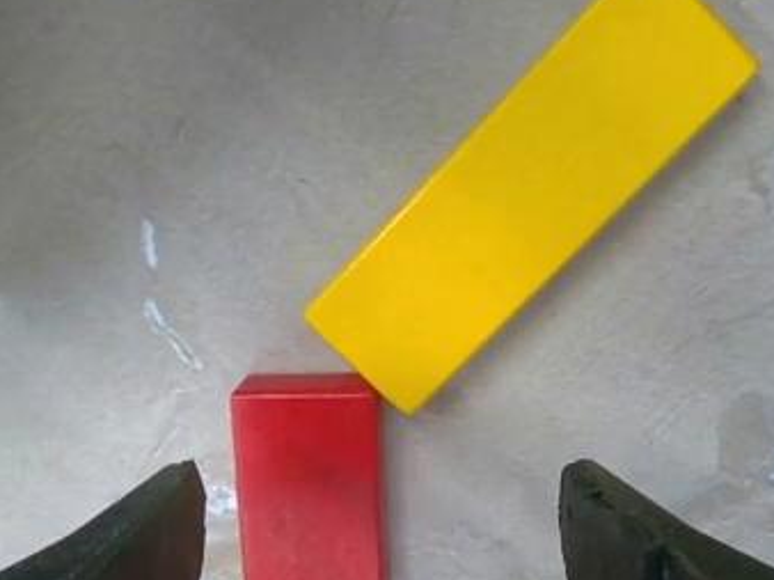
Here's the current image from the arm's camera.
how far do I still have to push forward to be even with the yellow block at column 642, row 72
Around 5 centimetres.
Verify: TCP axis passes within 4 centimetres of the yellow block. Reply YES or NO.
NO.
